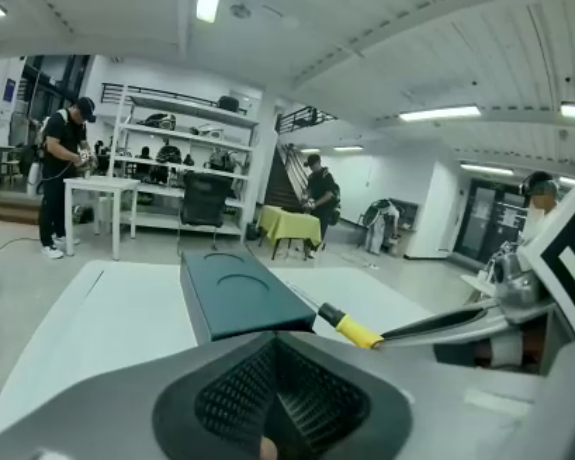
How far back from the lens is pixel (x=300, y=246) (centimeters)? 375.2
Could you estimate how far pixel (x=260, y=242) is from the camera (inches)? 135.0
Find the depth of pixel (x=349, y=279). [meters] 0.627
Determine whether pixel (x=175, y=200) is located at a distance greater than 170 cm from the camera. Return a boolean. true
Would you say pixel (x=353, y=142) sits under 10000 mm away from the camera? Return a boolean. true
